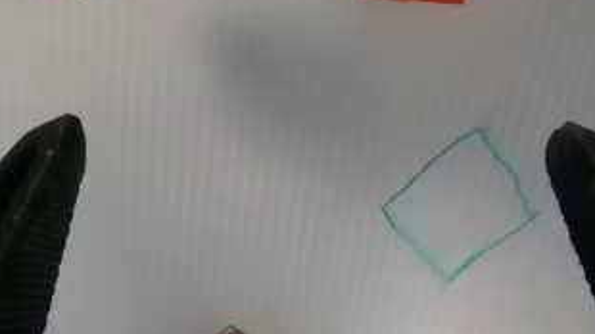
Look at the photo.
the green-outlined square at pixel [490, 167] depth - 20.7 centimetres.
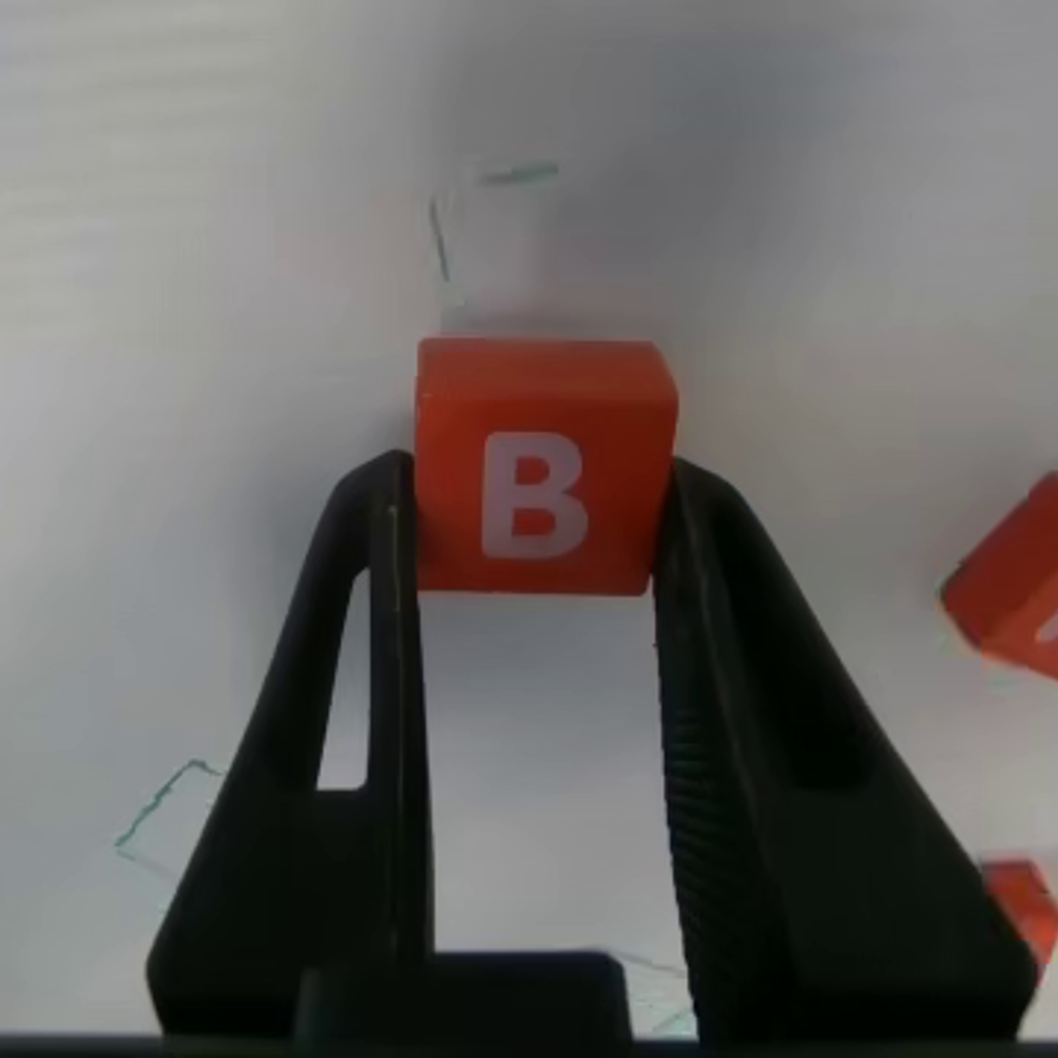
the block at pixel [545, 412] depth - 11.5 centimetres.
